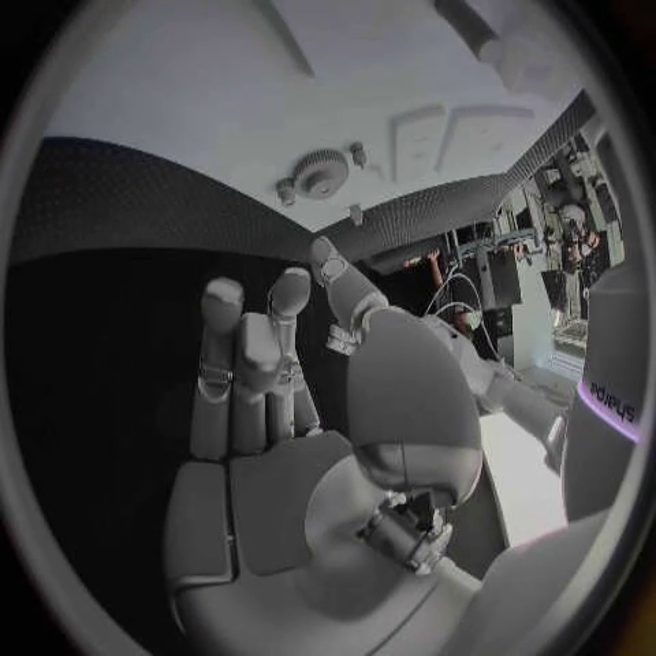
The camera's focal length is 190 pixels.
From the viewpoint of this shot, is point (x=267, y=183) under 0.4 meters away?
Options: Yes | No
Yes
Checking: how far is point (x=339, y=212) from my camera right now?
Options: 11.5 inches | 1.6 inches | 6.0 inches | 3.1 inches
11.5 inches
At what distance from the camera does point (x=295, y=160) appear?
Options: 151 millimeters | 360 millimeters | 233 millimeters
151 millimeters
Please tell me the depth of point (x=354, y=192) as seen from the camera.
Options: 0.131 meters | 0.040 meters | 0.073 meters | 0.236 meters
0.236 meters
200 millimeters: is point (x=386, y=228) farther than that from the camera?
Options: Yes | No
Yes
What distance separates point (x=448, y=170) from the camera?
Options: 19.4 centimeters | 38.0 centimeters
19.4 centimeters
